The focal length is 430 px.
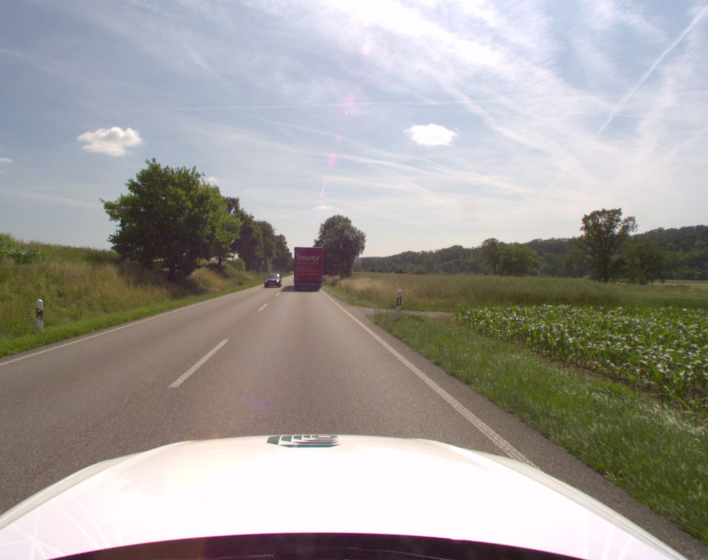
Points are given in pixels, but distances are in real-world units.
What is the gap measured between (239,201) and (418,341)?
50.0 metres

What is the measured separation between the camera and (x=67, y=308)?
1491cm

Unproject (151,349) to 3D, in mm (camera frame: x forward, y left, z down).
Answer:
(8454, 4202, 1417)

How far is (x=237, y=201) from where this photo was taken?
54772mm

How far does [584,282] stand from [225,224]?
81.3 ft

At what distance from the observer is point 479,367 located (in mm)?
6772

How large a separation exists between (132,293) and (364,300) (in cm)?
1349

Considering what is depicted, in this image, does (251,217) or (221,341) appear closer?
(221,341)

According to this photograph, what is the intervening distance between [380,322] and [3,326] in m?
10.4

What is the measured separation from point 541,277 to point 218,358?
78.2ft

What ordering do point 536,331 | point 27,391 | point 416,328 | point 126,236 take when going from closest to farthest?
point 27,391 → point 536,331 → point 416,328 → point 126,236

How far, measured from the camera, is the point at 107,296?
58.9ft

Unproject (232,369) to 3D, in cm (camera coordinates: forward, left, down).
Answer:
(680, 199, 142)

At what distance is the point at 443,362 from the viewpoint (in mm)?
7360

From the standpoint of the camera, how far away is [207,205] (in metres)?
27.9

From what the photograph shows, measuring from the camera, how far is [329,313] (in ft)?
55.2

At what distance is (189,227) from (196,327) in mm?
16721

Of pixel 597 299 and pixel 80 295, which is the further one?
pixel 597 299

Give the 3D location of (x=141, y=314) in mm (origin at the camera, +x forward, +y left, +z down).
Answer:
(14862, 7805, 1239)

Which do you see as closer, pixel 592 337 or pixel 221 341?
pixel 221 341

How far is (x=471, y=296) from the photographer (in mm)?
23490

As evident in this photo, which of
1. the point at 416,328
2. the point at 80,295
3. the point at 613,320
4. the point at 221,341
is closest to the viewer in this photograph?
the point at 221,341

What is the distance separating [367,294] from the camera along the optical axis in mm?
28424
